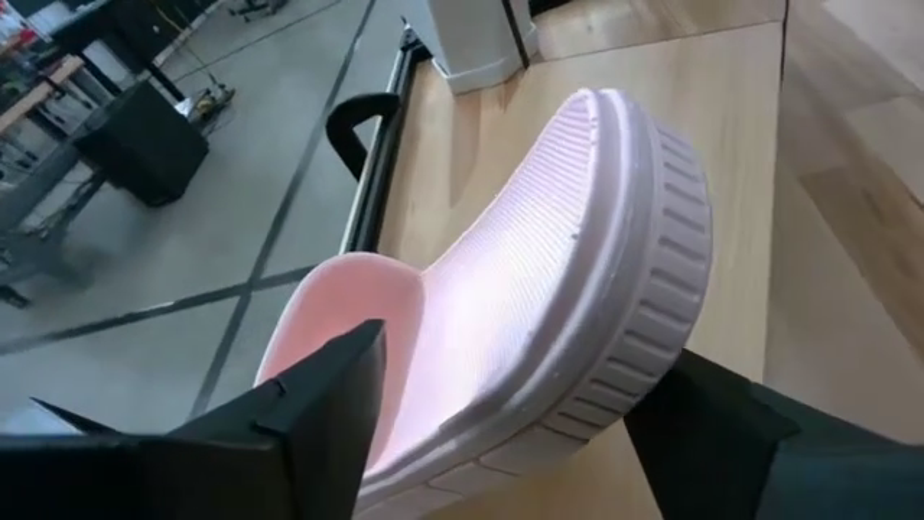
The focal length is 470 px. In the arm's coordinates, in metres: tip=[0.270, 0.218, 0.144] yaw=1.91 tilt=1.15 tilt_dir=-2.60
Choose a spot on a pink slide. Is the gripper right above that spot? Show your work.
Pink slide: at (477, 418)
Spot straight below the gripper: below the image
Gap right in the image ≈ -0.004 m
Gap up in the image ≈ -0.021 m (measured parallel to the ground, though from here the point appears above the landing spot)
Image right, in the arm's axes = (cos(yaw), sin(yaw)) = (cos(1.91), sin(1.91)) = (-0.333, 0.943)
Image up, in the arm's axes = (-sin(yaw), cos(yaw)) = (-0.943, -0.333)
Move = gap right * image right + gap up * image up = -0.004 * (-0.333, 0.943) + (-0.021) * (-0.943, -0.333) = (0.021, 0.003) m
Goal = tip + move = (0.270, 0.218) + (0.021, 0.003) = (0.291, 0.221) m
Length of the move = sqrt(0.021^2 + 0.003^2) = 0.021 m
Lined up (within 0.02 m)? 0.021 >= 0.02, so no
